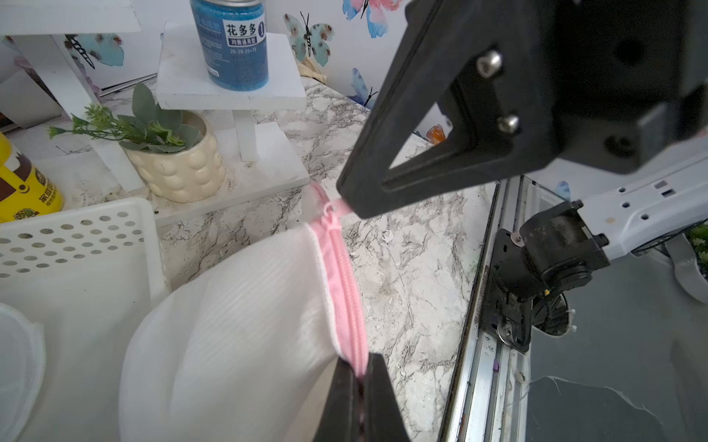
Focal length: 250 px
Query: How far back from the lens is pixel (201,119)?
Result: about 0.325 meters
Query: Please report the distance between the lens and pixel (494,60).
Result: about 0.068 meters
Query: Of pixel (434,24) and pixel (475,319), which one is farther from the camera?
Result: pixel (475,319)
Query: Given pixel (524,352) and pixel (484,261), return the one farther from the camera.
Result: pixel (484,261)
Query: I want to know how far pixel (633,397) is from the camera.
Result: about 0.350 meters
